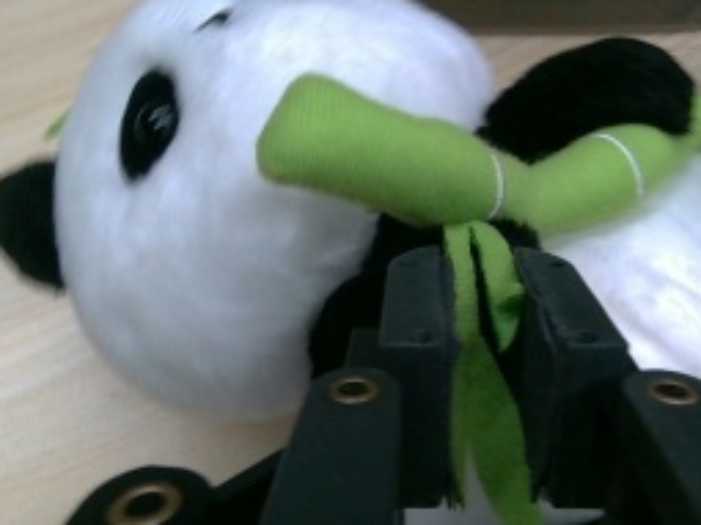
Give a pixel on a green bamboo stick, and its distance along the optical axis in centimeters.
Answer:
[449, 169], 9.7 centimeters

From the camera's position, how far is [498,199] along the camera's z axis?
103 mm

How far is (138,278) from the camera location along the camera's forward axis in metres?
0.14

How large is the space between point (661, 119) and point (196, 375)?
0.12m

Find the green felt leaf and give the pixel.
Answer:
(485,416)

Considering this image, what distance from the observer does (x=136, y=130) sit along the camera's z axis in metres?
0.14

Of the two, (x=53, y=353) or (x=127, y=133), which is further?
(x=53, y=353)

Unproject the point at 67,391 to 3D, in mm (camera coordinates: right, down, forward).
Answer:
(-93, 43, 211)

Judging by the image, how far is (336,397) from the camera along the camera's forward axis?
0.227ft

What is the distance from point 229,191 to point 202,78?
0.03 m

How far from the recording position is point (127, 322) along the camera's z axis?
5.63 inches

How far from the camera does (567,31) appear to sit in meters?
0.29

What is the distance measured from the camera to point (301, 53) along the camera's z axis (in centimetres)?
12.9

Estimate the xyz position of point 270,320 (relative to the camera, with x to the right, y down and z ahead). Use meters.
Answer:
(-0.016, 0.012, 0.126)

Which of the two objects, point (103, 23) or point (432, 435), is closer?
point (432, 435)

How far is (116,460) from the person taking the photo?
0.20 m

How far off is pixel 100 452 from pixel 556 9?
0.872ft

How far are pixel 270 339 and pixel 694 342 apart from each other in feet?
0.27

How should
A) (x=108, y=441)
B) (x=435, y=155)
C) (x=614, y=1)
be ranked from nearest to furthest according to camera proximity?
(x=435, y=155) → (x=108, y=441) → (x=614, y=1)
